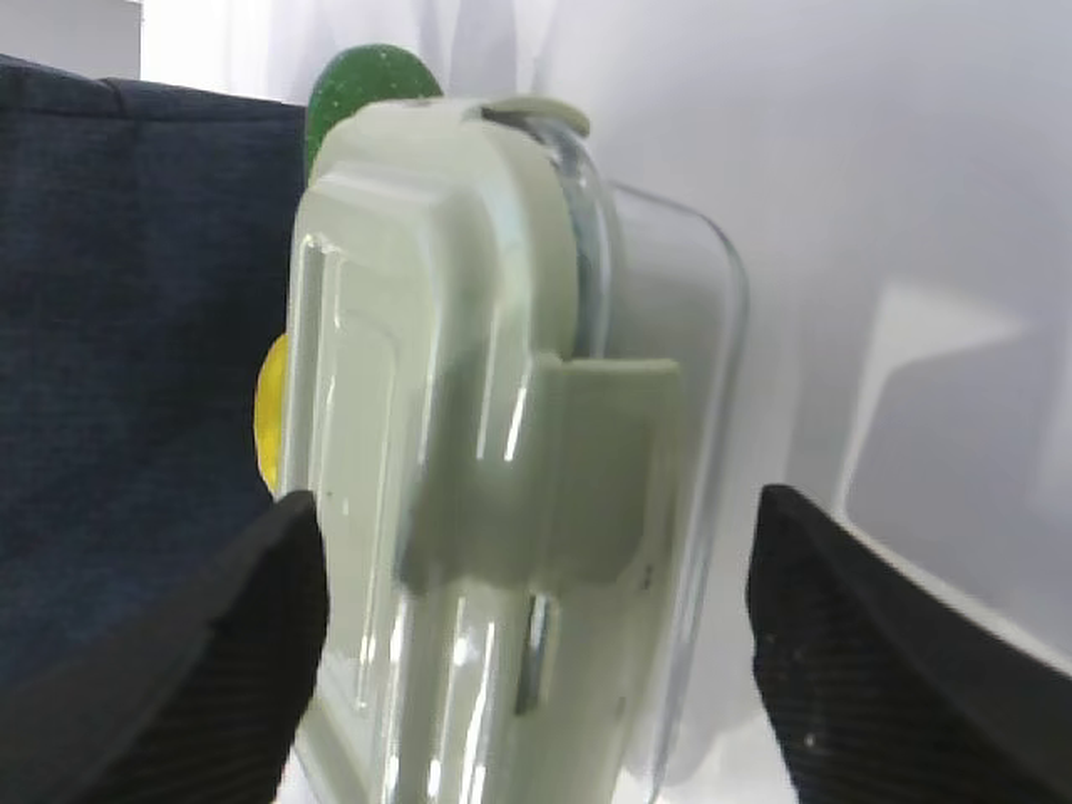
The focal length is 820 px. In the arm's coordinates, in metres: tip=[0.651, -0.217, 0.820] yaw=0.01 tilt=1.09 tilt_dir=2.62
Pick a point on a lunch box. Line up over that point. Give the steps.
Lunch box: at (505, 486)
Spot straight below the gripper: (531, 544)
Gap right in the image ≈ 0.008 m (measured parallel to the ground, though from here the point appears left of the landing spot)
Gap up in the image ≈ 0.010 m
Image right, in the arm's axes = (cos(yaw), sin(yaw)) = (cos(0.01), sin(0.01)) = (1.000, 0.010)
Image up, in the arm's axes = (-sin(yaw), cos(yaw)) = (-0.010, 1.000)
Move = gap right * image right + gap up * image up = 0.008 * (1.000, 0.010) + 0.010 * (-0.010, 1.000) = (0.008, 0.010) m
New position = tip + move = (0.651, -0.217) + (0.008, 0.010) = (0.659, -0.207) m
Length of the move = sqrt(0.008^2 + 0.010^2) = 0.013 m
Already lined up (within 0.02 m)? 0.013 < 0.02, so yes
